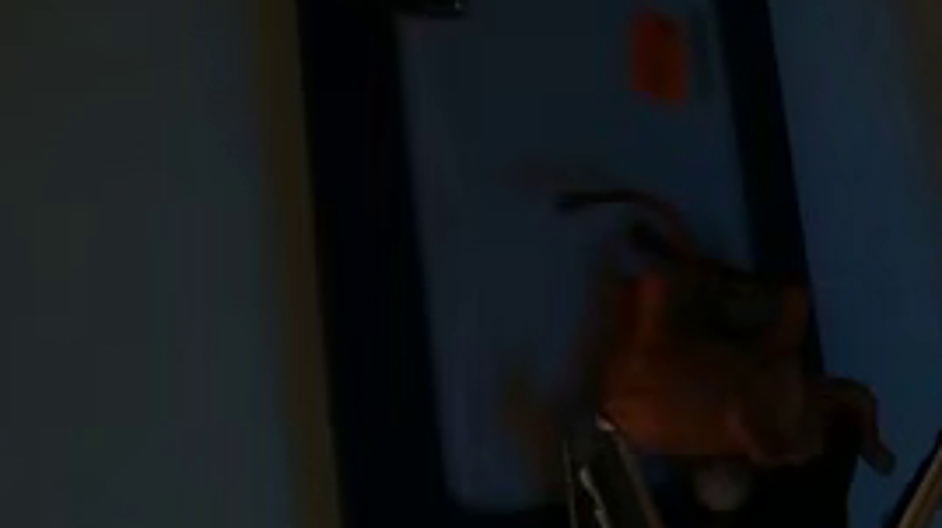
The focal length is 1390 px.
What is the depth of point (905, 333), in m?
0.186
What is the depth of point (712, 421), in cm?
14.6
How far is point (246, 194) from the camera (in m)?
0.149
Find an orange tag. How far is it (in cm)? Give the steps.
Pixel: (660, 40)
Opposite edges: (661, 15), (661, 103)
Apparent size = 103 - 15 = 88 px
Real size ≈ 1.2 cm
Depth = focal length × real size / apparent size = 1390 × 1.2 / 88 = 19.0 cm
